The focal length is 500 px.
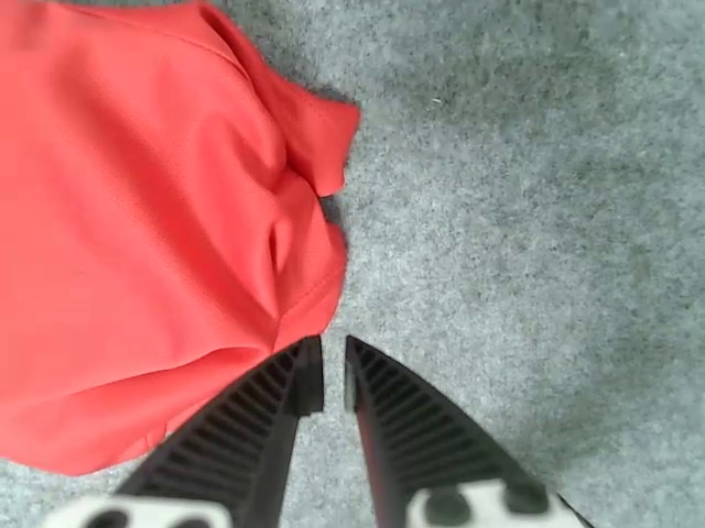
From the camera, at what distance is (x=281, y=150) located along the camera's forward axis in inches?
6.65

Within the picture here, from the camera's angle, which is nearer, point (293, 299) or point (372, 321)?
point (293, 299)

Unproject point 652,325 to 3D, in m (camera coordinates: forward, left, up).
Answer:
(0.228, -0.138, -0.027)

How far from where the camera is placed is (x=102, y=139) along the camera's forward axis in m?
0.150

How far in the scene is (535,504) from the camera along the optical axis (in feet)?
0.228

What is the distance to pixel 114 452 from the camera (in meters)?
0.201

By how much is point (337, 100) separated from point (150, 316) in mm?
110

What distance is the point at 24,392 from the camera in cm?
17.3

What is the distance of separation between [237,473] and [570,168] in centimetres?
18.5

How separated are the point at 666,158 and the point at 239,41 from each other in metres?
0.176

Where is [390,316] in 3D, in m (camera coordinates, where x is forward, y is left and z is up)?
(0.230, -0.018, -0.024)

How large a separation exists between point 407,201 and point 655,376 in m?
0.146

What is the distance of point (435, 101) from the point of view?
0.664 ft

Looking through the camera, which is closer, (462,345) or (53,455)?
(53,455)

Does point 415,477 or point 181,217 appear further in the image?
point 181,217

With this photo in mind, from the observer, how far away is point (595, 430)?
244 mm

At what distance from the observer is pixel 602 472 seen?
24.9 centimetres
